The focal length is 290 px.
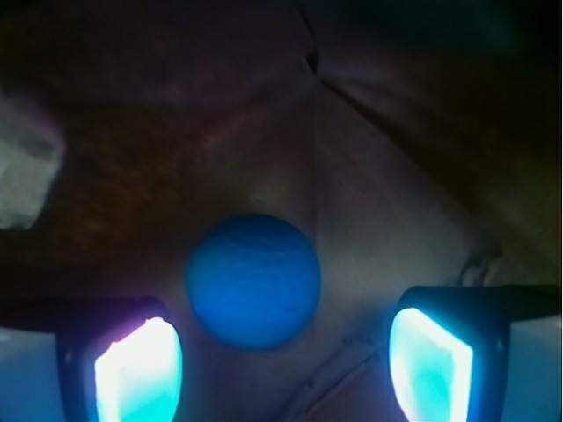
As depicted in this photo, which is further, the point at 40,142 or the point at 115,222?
the point at 115,222

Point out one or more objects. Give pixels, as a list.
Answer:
- blue ball (252, 280)

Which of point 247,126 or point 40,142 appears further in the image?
point 247,126

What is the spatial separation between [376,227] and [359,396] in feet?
0.193

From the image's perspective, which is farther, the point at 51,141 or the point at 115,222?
the point at 115,222

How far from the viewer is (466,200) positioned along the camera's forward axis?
9.8 centimetres

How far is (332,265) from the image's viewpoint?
4.12 inches

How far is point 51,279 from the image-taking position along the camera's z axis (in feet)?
0.364

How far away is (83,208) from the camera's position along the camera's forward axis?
0.103 meters

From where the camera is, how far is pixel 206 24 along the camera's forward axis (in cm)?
7.2

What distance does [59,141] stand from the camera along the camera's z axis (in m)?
0.081

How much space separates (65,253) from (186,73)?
83mm

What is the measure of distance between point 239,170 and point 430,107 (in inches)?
2.88

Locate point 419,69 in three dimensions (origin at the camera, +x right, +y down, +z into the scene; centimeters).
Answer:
(4.8, -4.6, 8.8)

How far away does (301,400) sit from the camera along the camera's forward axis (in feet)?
0.324

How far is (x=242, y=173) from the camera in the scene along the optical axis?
118 mm

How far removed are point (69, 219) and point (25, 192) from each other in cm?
2.0

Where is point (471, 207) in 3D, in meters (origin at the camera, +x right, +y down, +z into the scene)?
(0.071, -0.003, 0.097)
